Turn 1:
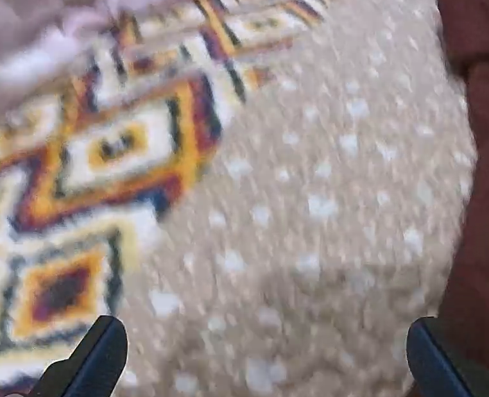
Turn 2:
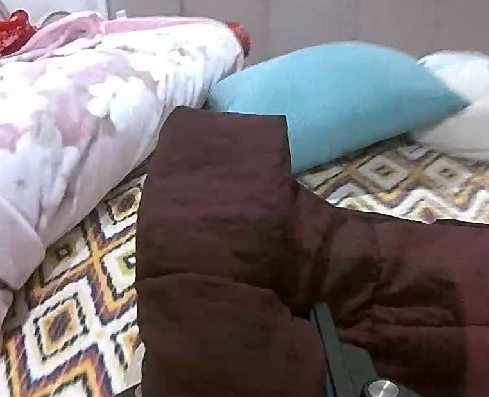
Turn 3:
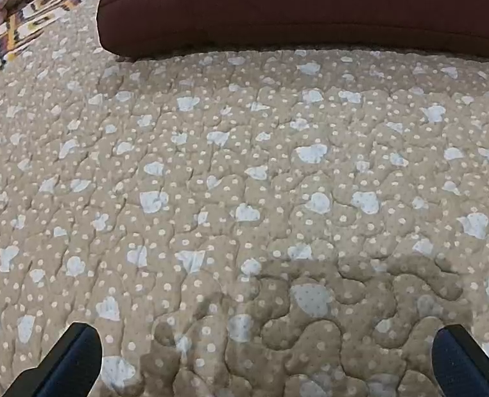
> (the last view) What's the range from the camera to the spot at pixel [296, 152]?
around 9.1 in
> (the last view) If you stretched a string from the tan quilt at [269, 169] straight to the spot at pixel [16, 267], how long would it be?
around 6.1 in
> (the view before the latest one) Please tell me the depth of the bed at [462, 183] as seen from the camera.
around 24.4 in
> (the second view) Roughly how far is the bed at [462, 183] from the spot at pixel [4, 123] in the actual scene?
around 28.9 in
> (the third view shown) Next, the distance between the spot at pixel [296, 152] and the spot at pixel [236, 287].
around 3.8 in
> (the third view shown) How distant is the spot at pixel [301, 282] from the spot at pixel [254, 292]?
around 0.8 in
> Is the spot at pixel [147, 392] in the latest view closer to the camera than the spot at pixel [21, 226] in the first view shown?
yes
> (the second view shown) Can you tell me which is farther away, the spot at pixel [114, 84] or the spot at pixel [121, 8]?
the spot at pixel [121, 8]
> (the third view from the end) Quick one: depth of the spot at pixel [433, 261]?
around 7.3 in
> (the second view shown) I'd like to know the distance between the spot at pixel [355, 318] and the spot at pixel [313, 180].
around 21.1 in
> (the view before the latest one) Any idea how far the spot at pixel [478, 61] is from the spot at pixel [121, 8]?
around 71.0 in
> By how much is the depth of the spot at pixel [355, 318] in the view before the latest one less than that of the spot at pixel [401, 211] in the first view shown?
3.0 in
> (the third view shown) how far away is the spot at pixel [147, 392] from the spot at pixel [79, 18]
around 17.8 in
